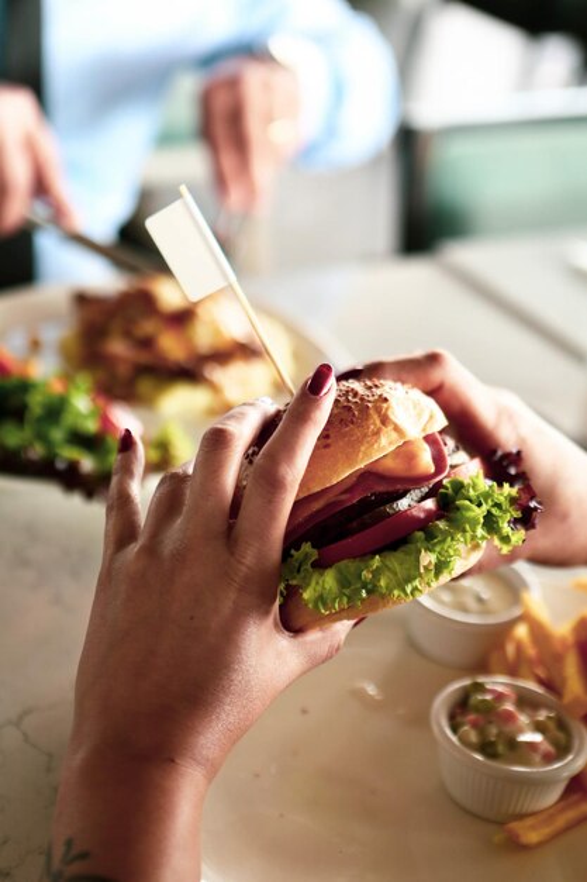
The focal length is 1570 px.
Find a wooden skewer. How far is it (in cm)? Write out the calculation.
Pixel: (238, 289)
Edge pixels: (182, 185), (292, 393)
Span in the image = √((292 − 182)² + (393 − 185)²) = 235 px
True span ≈ 9.6 cm
Depth = focal length × true span ÷ span in the image = 1570 × 9.6 ÷ 235 = 64.1 cm
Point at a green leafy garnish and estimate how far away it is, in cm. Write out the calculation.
Pixel: (415, 553)
Edge pixels: (283, 589), (514, 507)
Span in the image = √((514 − 283)² + (589 − 507)²) = 245 px
True span ≈ 9.7 cm
Depth = focal length × true span ÷ span in the image = 1570 × 9.7 ÷ 245 = 62.2 cm
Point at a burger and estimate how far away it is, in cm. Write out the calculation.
Pixel: (389, 506)
Edge pixels: (282, 576), (518, 452)
Span in the image = √((518 − 282)² + (576 − 452)²) = 267 px
True span ≈ 10.9 cm
Depth = focal length × true span ÷ span in the image = 1570 × 10.9 ÷ 267 = 64.1 cm
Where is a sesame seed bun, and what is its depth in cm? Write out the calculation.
Pixel: (361, 430)
Edge pixels: (240, 489), (428, 396)
Span in the image = √((428 − 240)² + (489 − 396)²) = 210 px
True span ≈ 8.6 cm
Depth = focal length × true span ÷ span in the image = 1570 × 8.6 ÷ 210 = 64.3 cm
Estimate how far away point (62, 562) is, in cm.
86.1
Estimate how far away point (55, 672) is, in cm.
75.8
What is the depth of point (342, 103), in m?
1.468
